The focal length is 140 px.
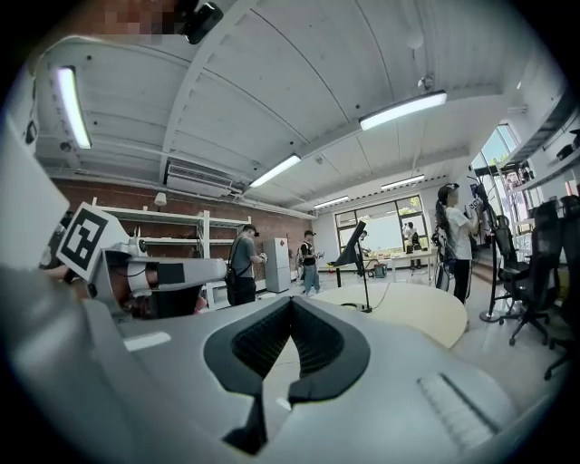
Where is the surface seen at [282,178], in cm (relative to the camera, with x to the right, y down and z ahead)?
(-23.0, -119.6, 301.9)

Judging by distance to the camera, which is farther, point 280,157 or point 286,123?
point 280,157

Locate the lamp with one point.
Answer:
[353,246]

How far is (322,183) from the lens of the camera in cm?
339.3

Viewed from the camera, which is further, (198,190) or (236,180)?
(236,180)

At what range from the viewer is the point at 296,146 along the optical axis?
6.543 ft

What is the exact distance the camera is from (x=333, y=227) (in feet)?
17.115

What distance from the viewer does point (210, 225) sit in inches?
106.45

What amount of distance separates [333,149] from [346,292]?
7.335ft

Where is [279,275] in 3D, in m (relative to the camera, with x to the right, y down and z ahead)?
(-0.315, 1.097, 3.286)

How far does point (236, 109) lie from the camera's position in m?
1.214

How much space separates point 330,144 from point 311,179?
147.9cm

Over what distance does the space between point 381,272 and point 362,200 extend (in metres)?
2.539

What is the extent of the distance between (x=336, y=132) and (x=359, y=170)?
4.927ft

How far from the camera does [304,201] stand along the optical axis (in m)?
4.141

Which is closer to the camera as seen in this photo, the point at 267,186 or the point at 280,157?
the point at 280,157

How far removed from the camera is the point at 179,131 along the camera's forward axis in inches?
50.57

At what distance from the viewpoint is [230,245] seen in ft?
9.846
